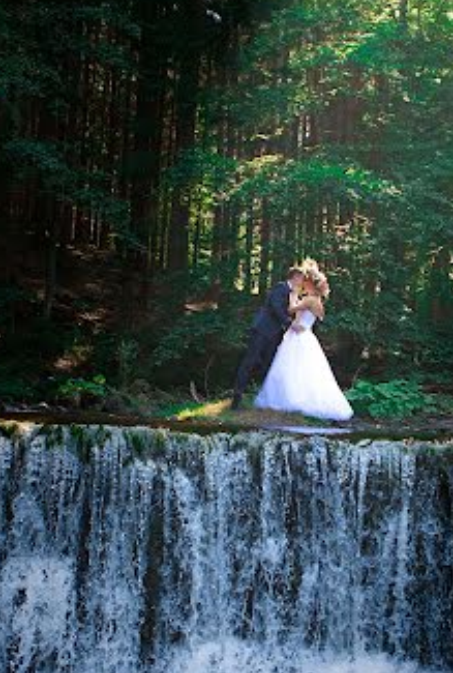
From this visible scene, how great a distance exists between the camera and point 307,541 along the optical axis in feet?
24.1

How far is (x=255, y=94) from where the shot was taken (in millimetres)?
15121

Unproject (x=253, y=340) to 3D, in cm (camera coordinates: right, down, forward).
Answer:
(36, 7, 1073)

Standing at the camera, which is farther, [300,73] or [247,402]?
[300,73]

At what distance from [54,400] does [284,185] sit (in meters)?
5.20

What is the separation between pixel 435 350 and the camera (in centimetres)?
1439

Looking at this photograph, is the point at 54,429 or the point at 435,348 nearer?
the point at 54,429

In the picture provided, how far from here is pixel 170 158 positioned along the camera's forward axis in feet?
58.7

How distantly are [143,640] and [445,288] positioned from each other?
9.66 metres

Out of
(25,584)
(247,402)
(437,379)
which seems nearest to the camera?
(25,584)

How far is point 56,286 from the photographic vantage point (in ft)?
58.1

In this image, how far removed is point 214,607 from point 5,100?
960 cm

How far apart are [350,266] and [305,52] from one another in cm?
392

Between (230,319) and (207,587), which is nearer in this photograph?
(207,587)

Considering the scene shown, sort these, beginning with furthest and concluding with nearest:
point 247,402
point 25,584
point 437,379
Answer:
point 437,379
point 247,402
point 25,584

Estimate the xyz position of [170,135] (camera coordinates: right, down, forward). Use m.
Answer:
(-1.23, -4.43, 18.74)

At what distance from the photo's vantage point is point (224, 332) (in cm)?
1457

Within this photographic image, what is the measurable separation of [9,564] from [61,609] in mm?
632

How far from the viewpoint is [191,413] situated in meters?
11.1

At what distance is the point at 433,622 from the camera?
7152mm

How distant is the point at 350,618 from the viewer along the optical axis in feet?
23.6

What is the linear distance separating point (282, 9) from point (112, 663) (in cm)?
1219

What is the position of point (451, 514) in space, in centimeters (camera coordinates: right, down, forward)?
(210, 165, 732)
